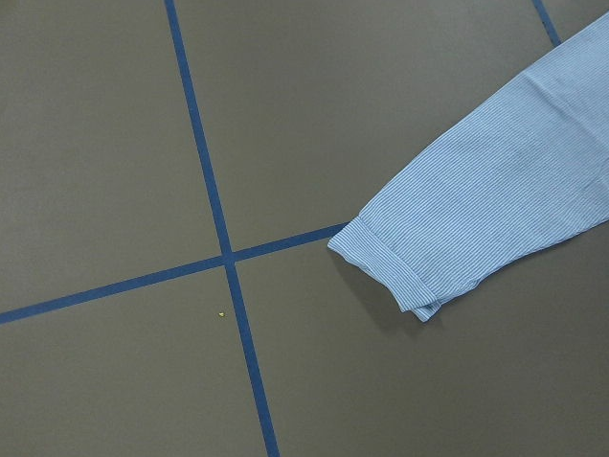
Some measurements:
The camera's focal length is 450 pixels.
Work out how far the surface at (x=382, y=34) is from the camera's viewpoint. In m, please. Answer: 0.491
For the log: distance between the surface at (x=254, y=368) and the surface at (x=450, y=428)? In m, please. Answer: 0.182
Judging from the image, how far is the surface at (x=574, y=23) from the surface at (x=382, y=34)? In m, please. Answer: 0.215
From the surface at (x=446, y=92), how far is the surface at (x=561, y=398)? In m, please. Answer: 0.317
